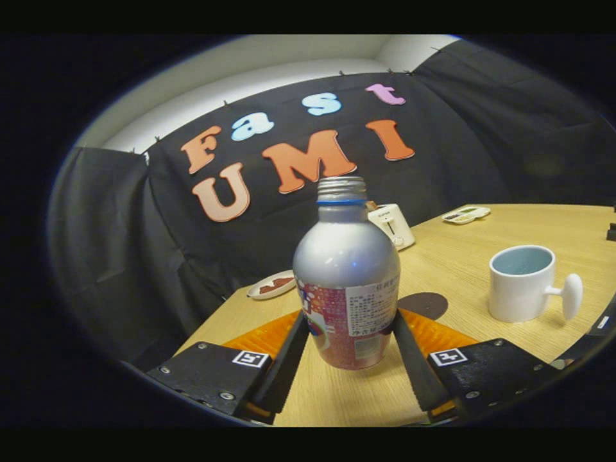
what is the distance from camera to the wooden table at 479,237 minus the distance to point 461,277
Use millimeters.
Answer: In this image, the wooden table at 479,237 is behind point 461,277 by roughly 79 mm.
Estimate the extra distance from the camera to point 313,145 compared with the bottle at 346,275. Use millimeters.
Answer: Along the optical axis, point 313,145 lies beyond the bottle at 346,275 by 633 mm.
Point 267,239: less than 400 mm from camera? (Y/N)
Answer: N
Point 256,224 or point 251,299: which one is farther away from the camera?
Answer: Out of point 256,224 and point 251,299, the one further from the camera is point 256,224.
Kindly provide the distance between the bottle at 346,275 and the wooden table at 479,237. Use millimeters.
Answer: The estimated distance from the wooden table at 479,237 to the bottle at 346,275 is 379 mm.
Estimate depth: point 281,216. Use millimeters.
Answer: The z-distance from the camera to point 281,216 is 786 mm.
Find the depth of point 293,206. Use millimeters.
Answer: Point 293,206 lies at roughly 775 mm from the camera.
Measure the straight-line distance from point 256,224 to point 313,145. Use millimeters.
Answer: Going straight from point 256,224 to point 313,145 covers 399 mm.
